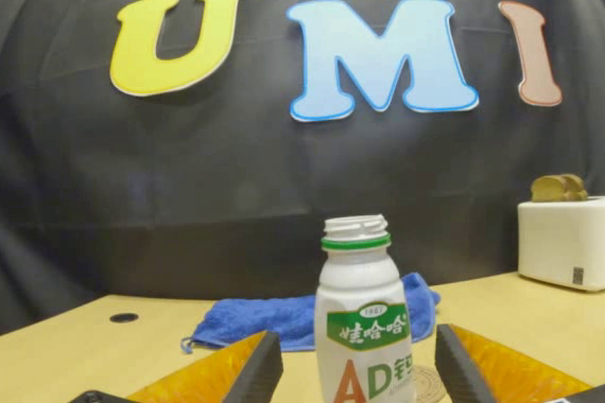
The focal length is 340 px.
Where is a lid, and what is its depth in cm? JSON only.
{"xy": [350, 231], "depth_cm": 18.4}
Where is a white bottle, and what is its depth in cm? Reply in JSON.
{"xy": [364, 356], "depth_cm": 17.1}
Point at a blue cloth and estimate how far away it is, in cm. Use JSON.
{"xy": [237, 319], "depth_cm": 42.4}
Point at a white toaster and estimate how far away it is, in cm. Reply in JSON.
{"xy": [572, 231], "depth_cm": 47.2}
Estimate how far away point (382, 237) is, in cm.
18.8
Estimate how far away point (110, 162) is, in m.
0.600
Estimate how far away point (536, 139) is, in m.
0.651
